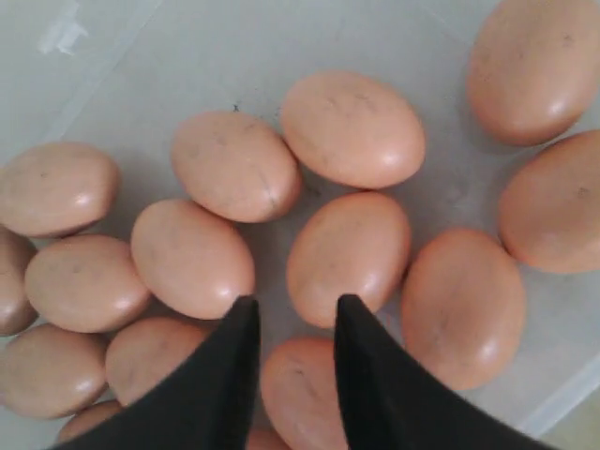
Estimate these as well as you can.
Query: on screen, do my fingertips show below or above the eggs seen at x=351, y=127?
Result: The fingertips appear below the eggs seen at x=351, y=127 in the image.
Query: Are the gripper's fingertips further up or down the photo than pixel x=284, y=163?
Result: The gripper's fingertips are further down in the photo.
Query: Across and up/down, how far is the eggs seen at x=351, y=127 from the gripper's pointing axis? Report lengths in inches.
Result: Move the gripper 0.8 inches to the right and 1.6 inches up.
